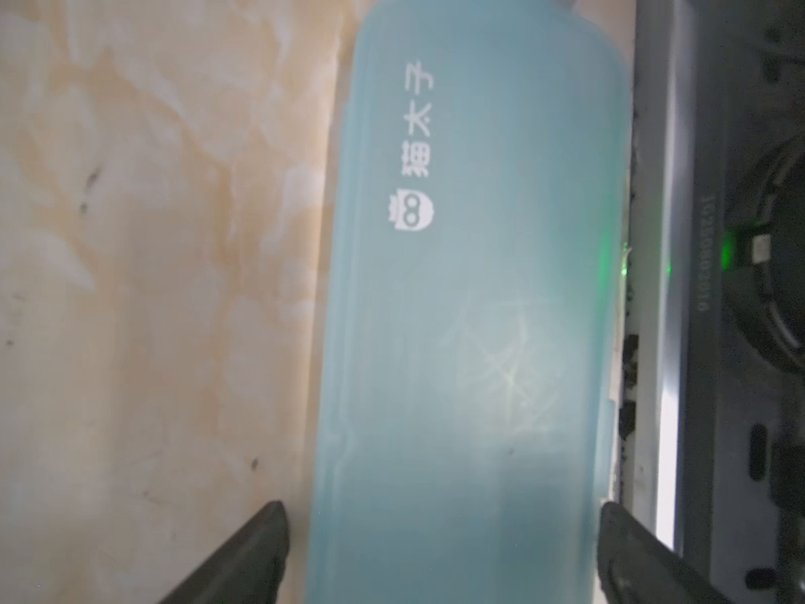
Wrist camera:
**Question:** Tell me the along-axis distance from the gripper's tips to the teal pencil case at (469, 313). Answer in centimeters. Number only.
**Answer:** 2.4

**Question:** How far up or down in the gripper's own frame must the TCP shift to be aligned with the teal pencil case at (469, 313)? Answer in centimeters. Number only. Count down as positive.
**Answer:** -4.6

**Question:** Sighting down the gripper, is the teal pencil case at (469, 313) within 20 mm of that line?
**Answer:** Nope.

